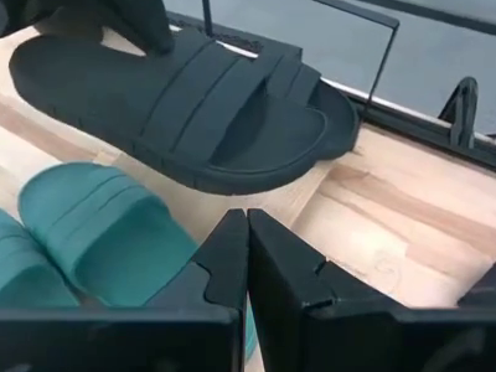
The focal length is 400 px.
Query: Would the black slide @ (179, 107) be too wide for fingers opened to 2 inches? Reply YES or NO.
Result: YES
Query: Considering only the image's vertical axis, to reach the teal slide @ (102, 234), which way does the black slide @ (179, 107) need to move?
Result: down
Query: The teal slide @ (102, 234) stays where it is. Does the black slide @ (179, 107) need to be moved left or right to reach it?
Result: left
